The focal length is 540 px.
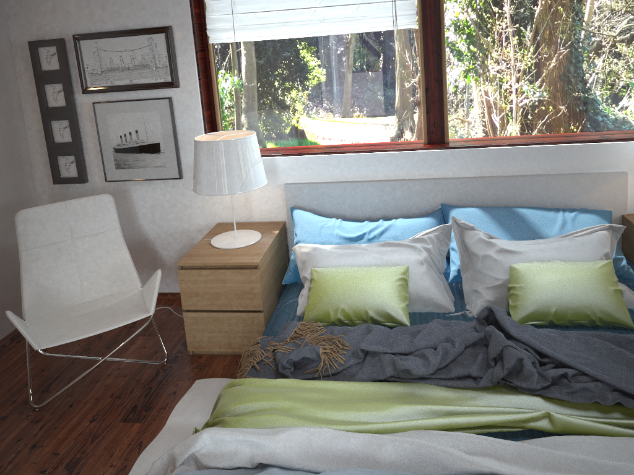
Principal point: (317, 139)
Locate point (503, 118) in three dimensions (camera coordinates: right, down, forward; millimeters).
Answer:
(1062, -121, 3084)

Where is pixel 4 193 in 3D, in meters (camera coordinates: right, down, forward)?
(-1.86, 0.32, 3.22)

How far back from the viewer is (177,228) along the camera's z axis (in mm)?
3384

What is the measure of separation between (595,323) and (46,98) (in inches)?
125

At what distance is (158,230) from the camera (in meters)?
3.41

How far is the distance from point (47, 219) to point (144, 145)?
67cm

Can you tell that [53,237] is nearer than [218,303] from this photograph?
No

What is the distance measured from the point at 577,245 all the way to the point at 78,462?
90.5 inches

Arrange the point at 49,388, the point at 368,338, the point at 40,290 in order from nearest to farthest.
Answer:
the point at 368,338, the point at 49,388, the point at 40,290

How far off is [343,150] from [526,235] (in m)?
1.09

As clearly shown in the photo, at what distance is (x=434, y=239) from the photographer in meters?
2.67

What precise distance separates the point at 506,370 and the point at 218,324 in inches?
59.1

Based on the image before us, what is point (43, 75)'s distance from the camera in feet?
10.8

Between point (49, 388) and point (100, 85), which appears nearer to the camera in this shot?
point (49, 388)

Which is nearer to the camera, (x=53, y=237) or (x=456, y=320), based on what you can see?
(x=456, y=320)

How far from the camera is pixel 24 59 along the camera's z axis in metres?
3.34

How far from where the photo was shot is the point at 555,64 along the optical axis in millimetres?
2988

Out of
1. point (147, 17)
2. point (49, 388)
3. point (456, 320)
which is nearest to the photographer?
point (456, 320)

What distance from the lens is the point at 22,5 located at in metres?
3.28

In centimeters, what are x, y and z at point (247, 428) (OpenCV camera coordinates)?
(-21, 89, 167)

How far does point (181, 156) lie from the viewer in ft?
10.8

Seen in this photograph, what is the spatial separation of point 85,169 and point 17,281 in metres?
0.77

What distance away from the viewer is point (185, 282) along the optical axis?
273cm
